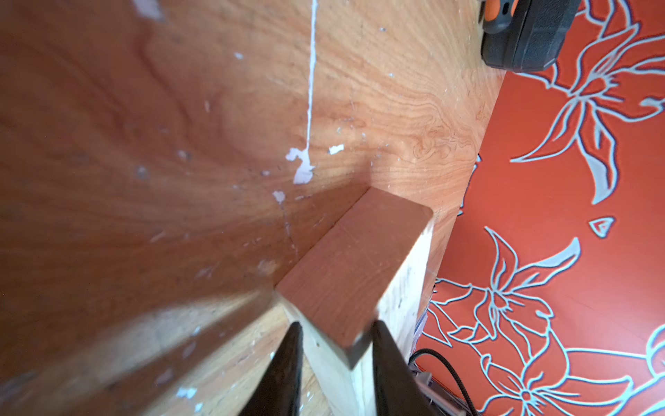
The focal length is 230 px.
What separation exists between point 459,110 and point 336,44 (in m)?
0.224

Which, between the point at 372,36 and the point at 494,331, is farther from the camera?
the point at 494,331

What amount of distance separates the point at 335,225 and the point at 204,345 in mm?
70

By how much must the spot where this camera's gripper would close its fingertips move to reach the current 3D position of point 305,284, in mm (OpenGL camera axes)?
(-13, 18, -2)

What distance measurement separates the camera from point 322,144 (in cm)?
9.5

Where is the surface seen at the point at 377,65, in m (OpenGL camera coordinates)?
(0.019, 0.059, -0.109)

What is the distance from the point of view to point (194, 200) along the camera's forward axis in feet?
0.201

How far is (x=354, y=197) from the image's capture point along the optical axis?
0.426ft

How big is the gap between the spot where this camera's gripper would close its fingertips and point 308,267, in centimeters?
2.8

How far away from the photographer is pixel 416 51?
136 mm

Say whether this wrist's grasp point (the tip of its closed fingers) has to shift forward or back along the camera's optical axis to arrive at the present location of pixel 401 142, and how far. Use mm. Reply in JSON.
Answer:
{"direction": "forward", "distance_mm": 64}

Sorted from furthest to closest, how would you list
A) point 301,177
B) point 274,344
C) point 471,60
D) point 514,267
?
1. point 514,267
2. point 471,60
3. point 274,344
4. point 301,177

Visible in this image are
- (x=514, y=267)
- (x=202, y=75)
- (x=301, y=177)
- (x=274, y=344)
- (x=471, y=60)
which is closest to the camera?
(x=202, y=75)

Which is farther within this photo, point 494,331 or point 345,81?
point 494,331

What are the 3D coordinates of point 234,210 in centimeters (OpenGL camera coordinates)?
(-3.1, -0.3, -7.2)

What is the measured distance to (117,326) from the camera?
5.6 centimetres

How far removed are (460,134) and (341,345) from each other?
300 mm

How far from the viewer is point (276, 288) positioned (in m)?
0.098

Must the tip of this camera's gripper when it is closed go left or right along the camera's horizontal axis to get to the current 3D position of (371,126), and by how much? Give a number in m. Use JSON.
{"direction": "right", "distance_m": 0.018}

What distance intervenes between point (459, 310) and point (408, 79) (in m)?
0.721

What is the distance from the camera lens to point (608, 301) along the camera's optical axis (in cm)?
49.6

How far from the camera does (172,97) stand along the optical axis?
0.167 feet

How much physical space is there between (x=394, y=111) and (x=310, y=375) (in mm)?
167

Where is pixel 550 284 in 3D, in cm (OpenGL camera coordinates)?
(50.6, -18.5, -55.1)

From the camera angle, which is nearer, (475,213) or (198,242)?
(198,242)

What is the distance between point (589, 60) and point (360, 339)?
2.367ft

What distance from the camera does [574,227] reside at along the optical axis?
0.517 m
